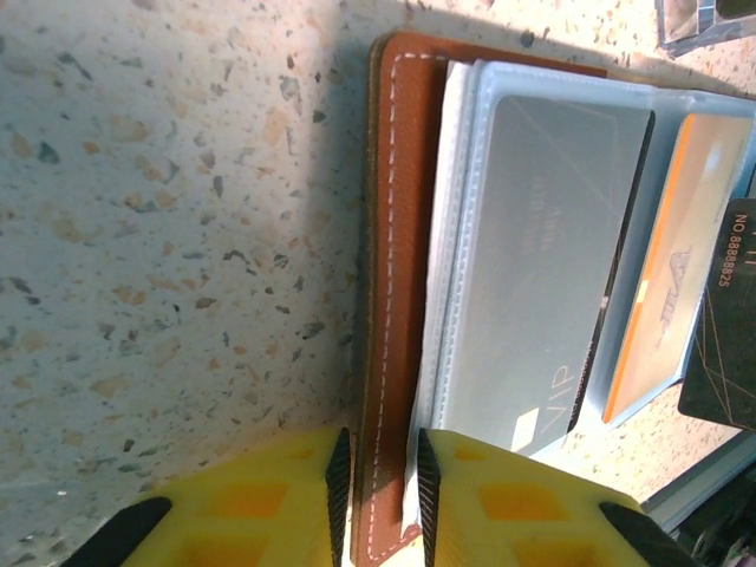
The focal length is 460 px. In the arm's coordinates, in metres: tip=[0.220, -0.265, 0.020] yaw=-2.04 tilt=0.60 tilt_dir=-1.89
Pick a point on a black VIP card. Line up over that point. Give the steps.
Black VIP card: pixel (717, 395)
Going straight down, the gripper lands at: (384, 451)
Error right in the picture ≈ 0.140 m
Error up in the picture ≈ -0.035 m (as if seen from straight overhead; perspective puts the point's pixel above the landing spot)
Picture right, in the arm's axes = (cos(yaw), sin(yaw)) = (cos(-2.04), sin(-2.04)) = (-0.452, -0.892)
Picture up, in the arm's axes = (-sin(yaw), cos(yaw)) = (0.892, -0.452)
Move = error right × picture right + error up × picture up = 0.140 × (-0.452, -0.892) + (-0.035) × (0.892, -0.452) = (-0.095, -0.109) m
New position = tip + move = (0.220, -0.265) + (-0.095, -0.109) = (0.125, -0.374) m
Distance to move = √((-0.095)² + (-0.109)²) = 0.145 m
Lined up before moving (within 0.02 m)? 0.145 ≥ 0.02, so no
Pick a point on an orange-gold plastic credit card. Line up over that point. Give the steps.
Orange-gold plastic credit card: pixel (710, 148)
Going straight down, the gripper lands at: (384, 451)
Error right in the picture ≈ 0.098 m
Error up in the picture ≈ 0.054 m
Picture right, in the arm's axes = (cos(yaw), sin(yaw)) = (cos(-2.04), sin(-2.04)) = (-0.452, -0.892)
Picture up, in the arm's axes = (-sin(yaw), cos(yaw)) = (0.892, -0.452)
Move = error right × picture right + error up × picture up = 0.098 × (-0.452, -0.892) + 0.054 × (0.892, -0.452) = (0.004, -0.112) m
New position = tip + move = (0.220, -0.265) + (0.004, -0.112) = (0.224, -0.377) m
Distance to move = √(0.004² + (-0.112)²) = 0.112 m
Lined up before moving (within 0.02 m)? 0.112 ≥ 0.02, so no
